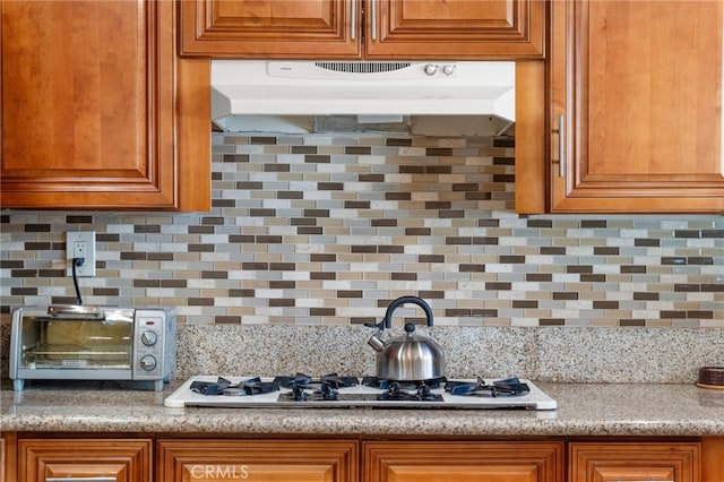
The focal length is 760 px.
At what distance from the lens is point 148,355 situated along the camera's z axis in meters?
2.08

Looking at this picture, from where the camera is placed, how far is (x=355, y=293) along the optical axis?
7.61 feet

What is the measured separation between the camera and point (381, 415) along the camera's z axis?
179 cm

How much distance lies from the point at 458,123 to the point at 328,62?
1.50 feet

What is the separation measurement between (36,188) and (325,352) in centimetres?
93

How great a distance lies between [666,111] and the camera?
1971mm

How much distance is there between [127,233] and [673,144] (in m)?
1.58

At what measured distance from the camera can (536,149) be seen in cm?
203

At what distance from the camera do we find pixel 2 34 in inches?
79.4

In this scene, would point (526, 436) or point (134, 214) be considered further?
point (134, 214)

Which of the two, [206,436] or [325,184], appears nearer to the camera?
[206,436]

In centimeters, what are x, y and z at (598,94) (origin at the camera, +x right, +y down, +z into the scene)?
(62, -38, 198)

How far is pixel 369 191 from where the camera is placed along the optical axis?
232 cm

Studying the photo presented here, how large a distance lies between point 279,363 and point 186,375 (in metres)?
0.29

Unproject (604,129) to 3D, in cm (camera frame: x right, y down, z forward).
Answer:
(63, -29, 198)

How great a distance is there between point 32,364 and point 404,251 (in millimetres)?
1104

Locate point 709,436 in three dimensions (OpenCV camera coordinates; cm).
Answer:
(80, 45, 176)

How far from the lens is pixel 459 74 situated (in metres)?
1.98

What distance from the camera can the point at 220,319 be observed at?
2.33 meters

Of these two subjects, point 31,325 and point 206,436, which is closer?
point 206,436

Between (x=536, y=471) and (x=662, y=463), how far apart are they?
0.95ft
